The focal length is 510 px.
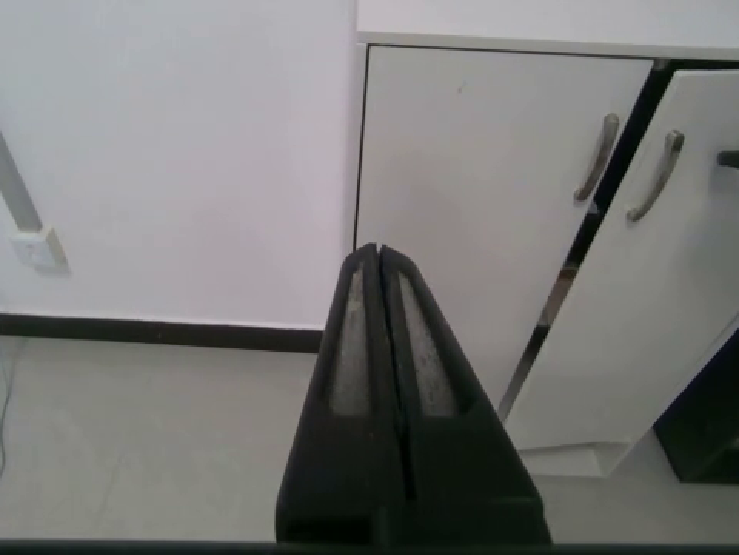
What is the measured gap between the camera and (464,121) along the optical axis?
1.522ft

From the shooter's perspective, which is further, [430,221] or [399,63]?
[430,221]

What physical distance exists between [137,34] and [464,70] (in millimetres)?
478

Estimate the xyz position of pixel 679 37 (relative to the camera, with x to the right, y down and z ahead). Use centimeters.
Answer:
(25.3, -19.7, 43.5)

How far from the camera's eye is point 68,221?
0.862 metres

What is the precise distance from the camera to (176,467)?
0.898 metres

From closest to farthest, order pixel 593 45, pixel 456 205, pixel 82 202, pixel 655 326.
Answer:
pixel 593 45 → pixel 456 205 → pixel 655 326 → pixel 82 202

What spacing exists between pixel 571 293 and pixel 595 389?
21.6 centimetres

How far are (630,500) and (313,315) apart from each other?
0.681m

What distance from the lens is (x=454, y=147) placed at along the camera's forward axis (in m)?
0.480

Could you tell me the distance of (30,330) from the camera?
1.044 meters

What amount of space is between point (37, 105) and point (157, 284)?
37.2 centimetres

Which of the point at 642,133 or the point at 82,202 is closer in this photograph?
the point at 642,133

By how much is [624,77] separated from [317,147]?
448 mm

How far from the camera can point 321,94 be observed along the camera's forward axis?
0.724 meters

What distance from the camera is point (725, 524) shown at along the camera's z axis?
3.080 ft

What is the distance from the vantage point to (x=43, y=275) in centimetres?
94.6

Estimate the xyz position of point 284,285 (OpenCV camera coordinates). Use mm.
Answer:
(-168, 17, 975)

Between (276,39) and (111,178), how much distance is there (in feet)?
1.186

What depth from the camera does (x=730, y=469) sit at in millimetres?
964

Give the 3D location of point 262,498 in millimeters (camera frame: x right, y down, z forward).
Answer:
(-190, 389, 873)

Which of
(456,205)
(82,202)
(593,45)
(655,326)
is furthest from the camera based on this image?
(82,202)
